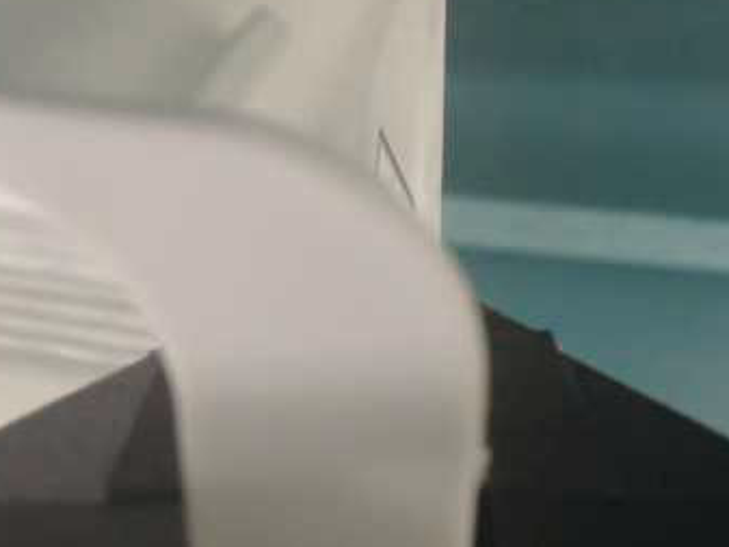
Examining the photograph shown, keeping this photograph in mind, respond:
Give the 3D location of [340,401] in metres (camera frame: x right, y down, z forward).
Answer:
(-0.002, 0.008, 0.088)

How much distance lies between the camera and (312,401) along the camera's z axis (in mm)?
88

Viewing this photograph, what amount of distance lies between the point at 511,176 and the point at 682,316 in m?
0.053

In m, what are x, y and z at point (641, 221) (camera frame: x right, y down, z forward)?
(0.060, -0.011, 0.308)

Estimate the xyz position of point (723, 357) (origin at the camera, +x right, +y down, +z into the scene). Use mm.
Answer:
(83, 20, 327)

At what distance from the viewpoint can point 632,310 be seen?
32.5 cm

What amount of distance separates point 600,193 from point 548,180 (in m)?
0.011

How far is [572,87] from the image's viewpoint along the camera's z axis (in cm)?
28.8

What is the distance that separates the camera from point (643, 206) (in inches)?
12.02

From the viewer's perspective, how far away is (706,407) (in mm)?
337

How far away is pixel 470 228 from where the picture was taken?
0.321 metres

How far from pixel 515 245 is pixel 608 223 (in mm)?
22

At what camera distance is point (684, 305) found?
12.66 inches

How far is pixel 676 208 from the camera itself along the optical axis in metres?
0.303

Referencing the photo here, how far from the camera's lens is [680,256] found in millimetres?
313

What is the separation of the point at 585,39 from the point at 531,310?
0.076 meters
